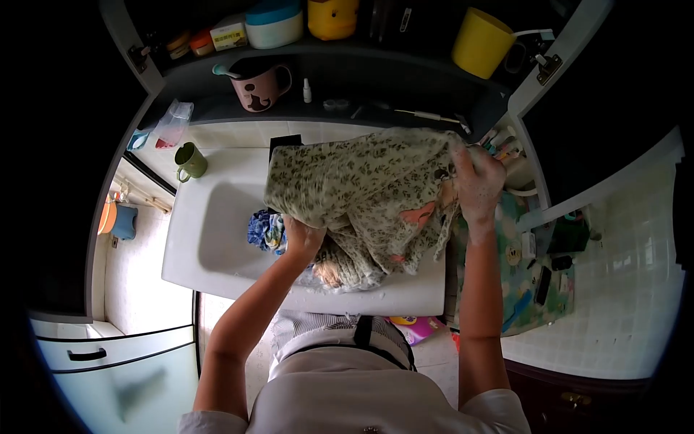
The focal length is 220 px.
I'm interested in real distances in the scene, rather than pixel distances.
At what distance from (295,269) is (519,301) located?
2.640ft

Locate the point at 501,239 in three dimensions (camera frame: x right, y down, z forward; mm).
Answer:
(534, 88, 670)

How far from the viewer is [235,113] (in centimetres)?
39.1

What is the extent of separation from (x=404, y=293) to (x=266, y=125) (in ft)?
1.973

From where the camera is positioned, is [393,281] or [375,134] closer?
[375,134]

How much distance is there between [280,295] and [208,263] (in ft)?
1.348

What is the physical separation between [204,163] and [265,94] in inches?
17.05

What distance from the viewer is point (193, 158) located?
1.763ft

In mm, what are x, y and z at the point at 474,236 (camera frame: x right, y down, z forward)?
(164, 29, 268)

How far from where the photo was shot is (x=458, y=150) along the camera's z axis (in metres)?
0.216

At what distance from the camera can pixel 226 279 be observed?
56.5cm

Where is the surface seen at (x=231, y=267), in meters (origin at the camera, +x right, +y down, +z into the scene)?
(-0.371, 0.160, 0.594)

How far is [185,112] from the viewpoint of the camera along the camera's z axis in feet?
1.191

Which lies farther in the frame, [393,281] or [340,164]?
[393,281]

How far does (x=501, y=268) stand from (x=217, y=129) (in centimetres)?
104.7

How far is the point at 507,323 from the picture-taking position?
0.584 m

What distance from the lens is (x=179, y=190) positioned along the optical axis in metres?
0.584

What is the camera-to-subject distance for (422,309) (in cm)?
56.3

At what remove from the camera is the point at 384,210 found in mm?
321

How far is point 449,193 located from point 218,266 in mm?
642
